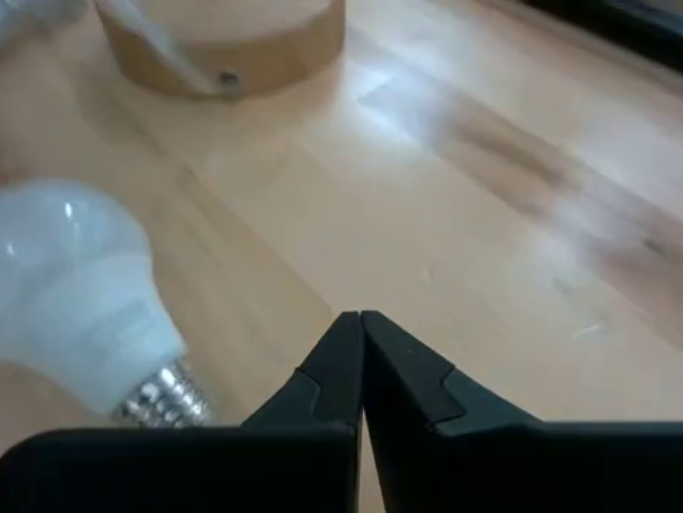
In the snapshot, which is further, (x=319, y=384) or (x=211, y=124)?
(x=211, y=124)

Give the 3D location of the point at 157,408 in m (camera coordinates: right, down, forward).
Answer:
(-0.050, 0.041, 0.122)

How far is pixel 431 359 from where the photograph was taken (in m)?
0.080

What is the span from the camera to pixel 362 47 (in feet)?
0.878

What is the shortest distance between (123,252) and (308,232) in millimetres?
76

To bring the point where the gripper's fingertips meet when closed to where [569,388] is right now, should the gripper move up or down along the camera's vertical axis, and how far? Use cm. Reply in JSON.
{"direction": "down", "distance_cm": 2.6}

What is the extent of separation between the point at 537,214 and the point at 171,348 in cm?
15.7

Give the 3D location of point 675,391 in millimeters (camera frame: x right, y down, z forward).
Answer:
(113, 45, 158)

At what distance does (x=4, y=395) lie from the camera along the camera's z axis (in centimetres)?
14.9

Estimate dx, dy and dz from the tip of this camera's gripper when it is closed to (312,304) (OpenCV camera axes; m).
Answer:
(-0.018, 0.000, 0.063)

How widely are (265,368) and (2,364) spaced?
3.59 inches

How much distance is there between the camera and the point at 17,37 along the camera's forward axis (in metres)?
0.266

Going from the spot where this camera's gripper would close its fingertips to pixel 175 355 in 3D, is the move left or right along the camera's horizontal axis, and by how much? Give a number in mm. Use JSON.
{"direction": "left", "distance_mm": 54}

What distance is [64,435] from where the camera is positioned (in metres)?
0.034

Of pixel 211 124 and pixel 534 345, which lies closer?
pixel 534 345

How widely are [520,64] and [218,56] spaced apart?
0.546 ft

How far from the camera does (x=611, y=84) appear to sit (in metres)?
0.255

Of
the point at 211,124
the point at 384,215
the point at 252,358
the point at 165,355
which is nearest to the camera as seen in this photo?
the point at 165,355

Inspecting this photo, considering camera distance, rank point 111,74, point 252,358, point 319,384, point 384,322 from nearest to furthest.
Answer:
point 319,384, point 384,322, point 252,358, point 111,74

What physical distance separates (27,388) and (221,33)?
0.179 metres

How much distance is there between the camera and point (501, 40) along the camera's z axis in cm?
27.6

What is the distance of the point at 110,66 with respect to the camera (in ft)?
0.829

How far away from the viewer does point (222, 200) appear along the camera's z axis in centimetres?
19.9

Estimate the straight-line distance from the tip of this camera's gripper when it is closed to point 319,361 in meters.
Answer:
0.032

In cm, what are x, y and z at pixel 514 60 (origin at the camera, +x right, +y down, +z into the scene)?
(9.9, -11.2, 26.5)

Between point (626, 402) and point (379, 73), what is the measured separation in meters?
0.194

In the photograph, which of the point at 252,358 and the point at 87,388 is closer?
the point at 87,388
